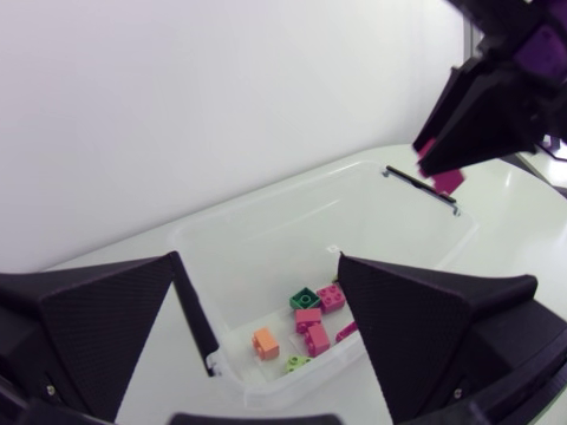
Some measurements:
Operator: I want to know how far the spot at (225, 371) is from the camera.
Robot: Close to 5.5 inches.
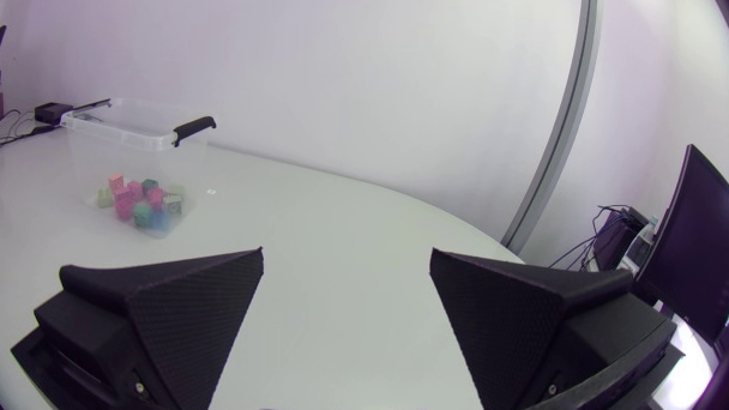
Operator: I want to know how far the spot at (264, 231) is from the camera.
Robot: Close to 18.3 inches.
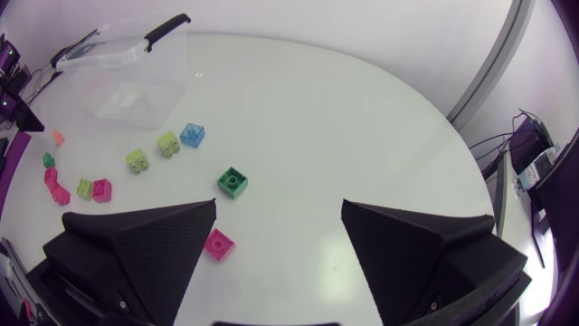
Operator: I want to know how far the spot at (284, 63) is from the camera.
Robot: Close to 20.4 inches.
